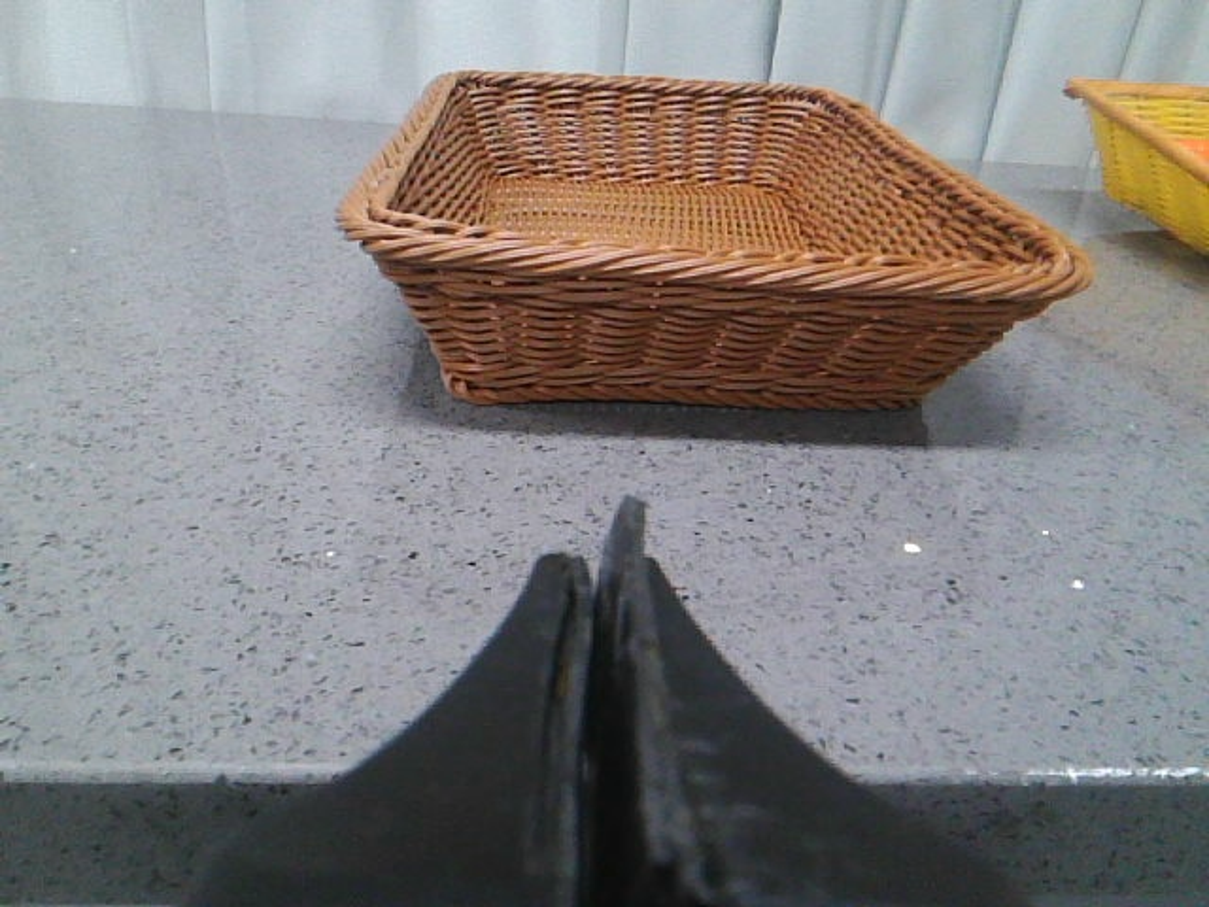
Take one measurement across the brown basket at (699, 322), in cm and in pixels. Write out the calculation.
Real size ≈ 23.2 cm
Opposite edges: (346, 236), (1073, 245)
Size in the image = √((1073 − 346)² + (245 − 236)²) = 727 px
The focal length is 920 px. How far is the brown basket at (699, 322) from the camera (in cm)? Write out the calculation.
Depth = focal length × real size ÷ size in the image = 920 × 23.2 ÷ 727 = 29.4 cm
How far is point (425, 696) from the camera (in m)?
0.200
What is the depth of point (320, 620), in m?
0.219
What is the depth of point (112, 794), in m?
0.178
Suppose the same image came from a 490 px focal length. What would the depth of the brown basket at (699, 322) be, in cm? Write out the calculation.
Depth = focal length × real size ÷ size in the image = 490 × 23.2 ÷ 727 = 15.6 cm
